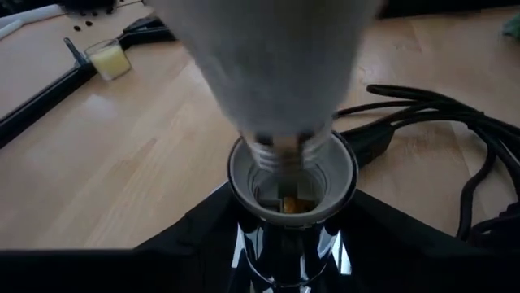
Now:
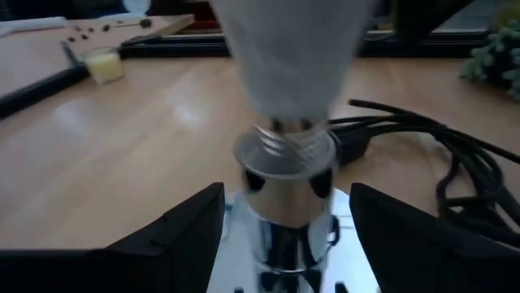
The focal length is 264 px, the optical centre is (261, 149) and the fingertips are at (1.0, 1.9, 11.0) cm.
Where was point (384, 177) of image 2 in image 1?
[408, 176]
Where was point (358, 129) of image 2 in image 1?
[378, 127]
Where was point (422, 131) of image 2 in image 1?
[454, 120]
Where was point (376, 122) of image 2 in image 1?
[399, 115]
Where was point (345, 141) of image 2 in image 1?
[363, 142]
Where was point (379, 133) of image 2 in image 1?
[402, 125]
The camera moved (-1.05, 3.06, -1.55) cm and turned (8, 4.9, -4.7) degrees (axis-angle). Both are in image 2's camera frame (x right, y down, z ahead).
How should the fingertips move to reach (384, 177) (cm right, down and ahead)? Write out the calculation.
Same point in image 1: (408, 176)
Lens distortion: small
With the camera's turn undone = (408, 176) rotated by (-8, -4.9, 4.7) degrees = (379, 223)
Parallax in y = 223 − 177 = 46 px
Pixels from centre = 223 − 149 = 74 px
Depth = (focal length × move down − pixels from centre × move ahead) / parallax = (264 × 3.06 − 74 × (-1.55)) / 46 = (807.84 − (-114.7)) / 46 = 922.54 / 46 = 20.1 cm
Right of the camera = (x − centre x) × depth / focal length = (384 − 261) × 20.1 / 264 = 9.4 cm
Down from the camera = (y − centre y) × depth / focal length = (177 − 149) × 20.1 / 264 = 2.1 cm
From the fingertips = (right, down, depth) − fingertips = (9.4, 2.1, 20.1) − (1.0, 1.9, 11.0) = (8.4, 0.2, 9.1) cm
Is that point where the fingertips would close? no
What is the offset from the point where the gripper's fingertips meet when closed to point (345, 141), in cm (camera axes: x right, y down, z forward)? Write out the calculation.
Same point in image 1: (363, 142)
Lens distortion: small
With the camera's turn undone = (363, 142) rotated by (-8, -4.9, 4.7) degrees = (337, 186)
Parallax in y = 186 − 141 = 45 px
Pixels from centre = 186 − 149 = 37 px
Depth = (focal length × move down − pixels from centre × move ahead) / parallax = (264 × 3.06 − 37 × (-1.55)) / 45 = (807.84 − (-57.35)) / 45 = 865.19 / 45 = 19.2 cm
Right of the camera = (x − centre x) × depth / focal length = (345 − 261) × 19.2 / 264 = 6.1 cm
Down from the camera = (y − centre y) × depth / focal length = (141 − 149) × 19.2 / 264 = -0.6 cm
From the fingertips = (right, down, depth) − fingertips = (6.1, -0.6, 19.2) − (1.0, 1.9, 11.0) = (5.1, -2.5, 8.2) cm
Is that point where the fingertips would close? no
